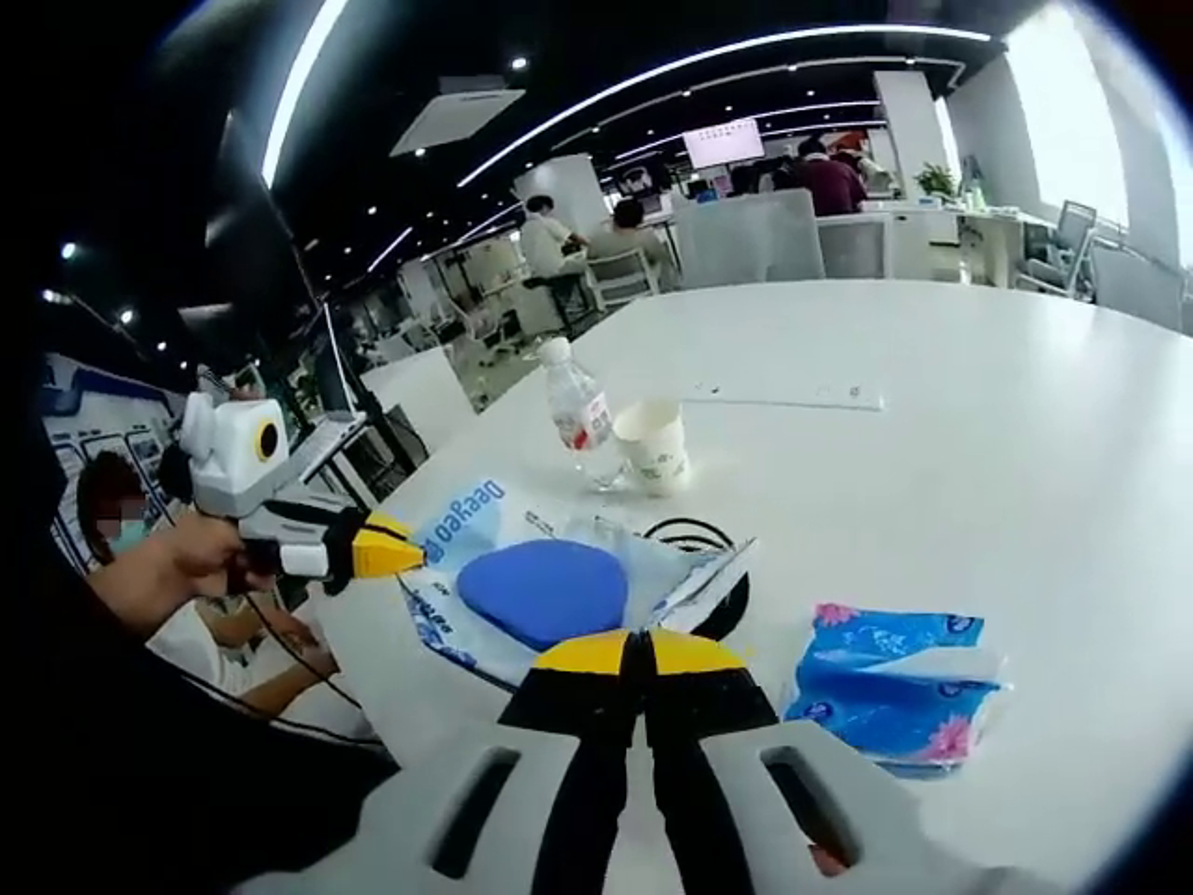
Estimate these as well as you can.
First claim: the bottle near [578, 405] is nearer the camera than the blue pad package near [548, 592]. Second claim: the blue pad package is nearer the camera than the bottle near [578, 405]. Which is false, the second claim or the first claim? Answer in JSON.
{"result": "the first claim"}
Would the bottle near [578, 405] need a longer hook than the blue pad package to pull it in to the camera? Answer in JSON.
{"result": "yes"}
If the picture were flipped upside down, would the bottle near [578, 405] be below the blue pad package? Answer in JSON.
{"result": "yes"}
